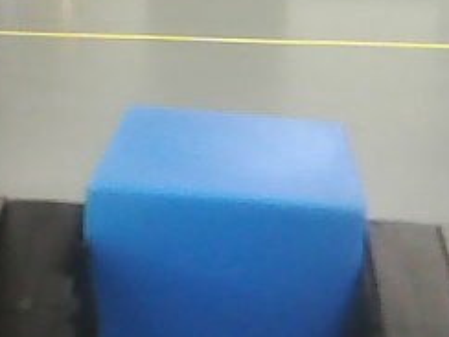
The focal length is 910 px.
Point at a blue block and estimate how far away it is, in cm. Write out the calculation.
Location: (225, 218)
Endpoints: (93, 264), (353, 287)
Span in the image = sqrt((353 - 93)^2 + (287 - 264)^2) = 261 px
True span: about 3.0 cm
Depth = focal length * true span / span in the image = 910 * 3.0 / 261 = 10.5 cm
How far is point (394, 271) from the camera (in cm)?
9.9
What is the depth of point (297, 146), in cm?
11.5
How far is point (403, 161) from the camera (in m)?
2.800
